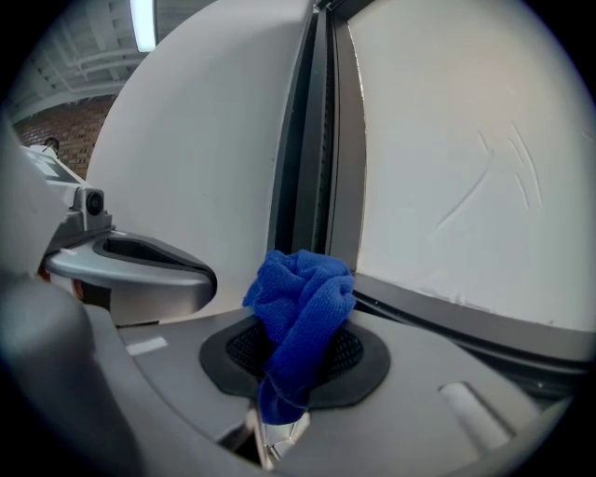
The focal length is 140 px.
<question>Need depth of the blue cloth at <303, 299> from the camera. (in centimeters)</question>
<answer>7.9 cm</answer>
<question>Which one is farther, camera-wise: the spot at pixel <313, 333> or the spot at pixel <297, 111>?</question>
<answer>The spot at pixel <297, 111></answer>
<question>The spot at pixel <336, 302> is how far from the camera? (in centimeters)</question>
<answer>7.1 cm</answer>
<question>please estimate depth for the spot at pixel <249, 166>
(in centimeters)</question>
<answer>18.5 cm</answer>
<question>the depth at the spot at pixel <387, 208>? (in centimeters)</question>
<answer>15.0 cm</answer>
